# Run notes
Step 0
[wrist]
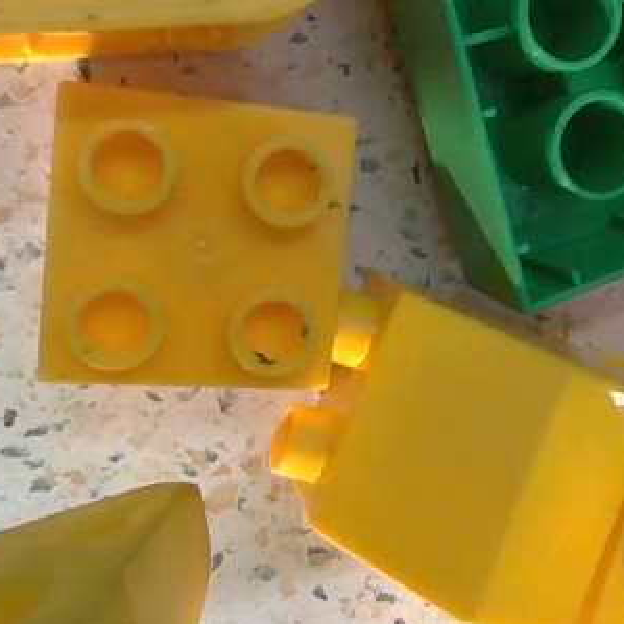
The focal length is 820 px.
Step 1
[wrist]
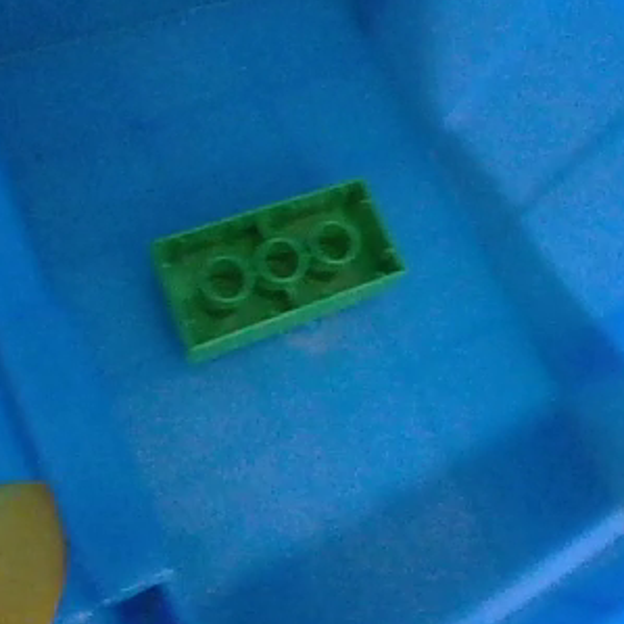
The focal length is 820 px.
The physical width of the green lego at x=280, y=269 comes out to 3.4cm.
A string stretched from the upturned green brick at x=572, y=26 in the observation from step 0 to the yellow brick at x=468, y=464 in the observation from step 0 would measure 5.3cm.
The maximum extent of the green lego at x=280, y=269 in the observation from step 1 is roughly 6.5cm.
